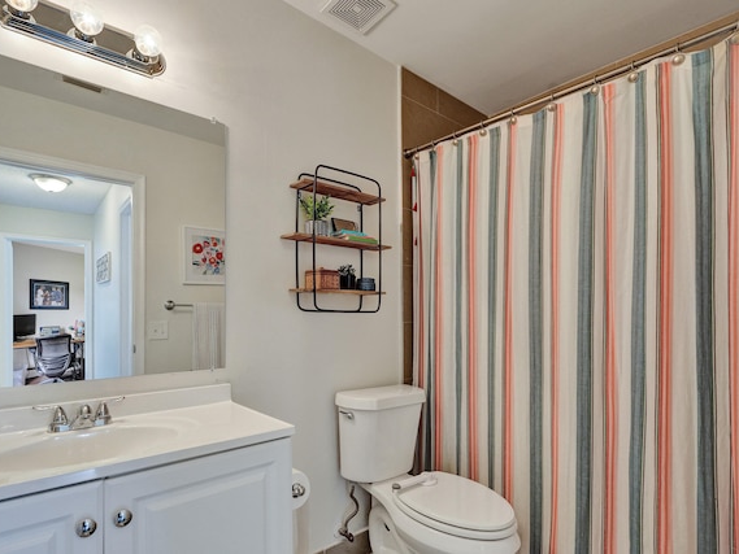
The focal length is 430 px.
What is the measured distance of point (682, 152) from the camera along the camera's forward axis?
135cm

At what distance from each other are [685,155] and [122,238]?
1771mm

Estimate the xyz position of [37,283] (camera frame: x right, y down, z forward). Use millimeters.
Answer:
(-955, 19, 1197)

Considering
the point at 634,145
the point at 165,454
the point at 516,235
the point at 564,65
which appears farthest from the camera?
the point at 564,65

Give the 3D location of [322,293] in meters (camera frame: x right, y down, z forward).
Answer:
(-0.20, 0.07, 1.78)

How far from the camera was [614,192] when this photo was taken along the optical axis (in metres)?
1.49

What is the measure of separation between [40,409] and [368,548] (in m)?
1.46

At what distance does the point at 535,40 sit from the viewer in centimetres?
200

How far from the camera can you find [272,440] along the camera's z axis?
108cm

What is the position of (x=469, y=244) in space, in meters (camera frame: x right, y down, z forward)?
(0.44, -0.14, 1.92)

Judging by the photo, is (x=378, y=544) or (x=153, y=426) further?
(x=378, y=544)

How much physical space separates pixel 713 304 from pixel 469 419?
984 millimetres

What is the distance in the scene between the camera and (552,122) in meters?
1.66

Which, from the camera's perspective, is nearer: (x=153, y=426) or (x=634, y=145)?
(x=153, y=426)

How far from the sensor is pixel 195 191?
4.82 ft

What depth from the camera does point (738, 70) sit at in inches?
49.2

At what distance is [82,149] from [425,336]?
61.0 inches

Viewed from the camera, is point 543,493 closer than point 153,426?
No

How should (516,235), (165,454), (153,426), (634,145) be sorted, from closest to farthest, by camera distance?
(165,454)
(153,426)
(634,145)
(516,235)

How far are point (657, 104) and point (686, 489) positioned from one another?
1186 mm

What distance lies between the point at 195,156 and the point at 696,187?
1604 millimetres

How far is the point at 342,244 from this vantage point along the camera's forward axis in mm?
1848

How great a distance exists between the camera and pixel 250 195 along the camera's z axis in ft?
5.20
